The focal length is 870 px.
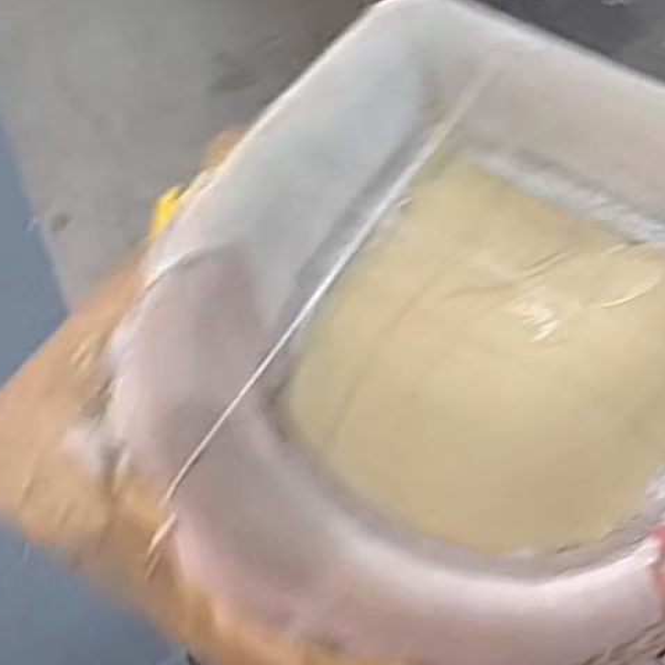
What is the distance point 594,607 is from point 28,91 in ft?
6.602

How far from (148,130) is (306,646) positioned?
1.871m

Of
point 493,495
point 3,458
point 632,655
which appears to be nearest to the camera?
point 632,655

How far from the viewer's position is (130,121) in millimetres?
2265

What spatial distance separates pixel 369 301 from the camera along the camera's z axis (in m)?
0.739

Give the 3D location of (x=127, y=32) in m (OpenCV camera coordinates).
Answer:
(-0.493, -0.725, 2.311)

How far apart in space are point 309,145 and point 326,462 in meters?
0.313

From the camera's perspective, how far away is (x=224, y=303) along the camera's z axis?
74.1 cm

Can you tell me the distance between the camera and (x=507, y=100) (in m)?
0.890

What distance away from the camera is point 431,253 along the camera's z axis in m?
0.771

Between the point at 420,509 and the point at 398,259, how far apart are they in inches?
8.71

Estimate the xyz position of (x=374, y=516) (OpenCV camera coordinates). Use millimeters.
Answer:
(33, 146, 681)

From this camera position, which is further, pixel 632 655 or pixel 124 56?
pixel 124 56

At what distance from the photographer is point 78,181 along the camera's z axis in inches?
86.16

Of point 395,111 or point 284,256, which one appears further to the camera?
point 395,111

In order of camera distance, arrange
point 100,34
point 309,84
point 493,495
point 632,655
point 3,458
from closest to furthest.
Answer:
point 632,655 → point 493,495 → point 3,458 → point 309,84 → point 100,34

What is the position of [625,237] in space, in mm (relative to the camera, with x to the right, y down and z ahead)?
(278, -90, 818)

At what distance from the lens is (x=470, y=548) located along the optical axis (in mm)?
662

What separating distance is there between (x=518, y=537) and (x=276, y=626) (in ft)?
0.653

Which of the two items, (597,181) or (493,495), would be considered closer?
(493,495)

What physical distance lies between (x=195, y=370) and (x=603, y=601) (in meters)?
0.357

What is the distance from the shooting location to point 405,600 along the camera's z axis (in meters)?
0.568

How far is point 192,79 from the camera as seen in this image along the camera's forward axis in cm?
236.9
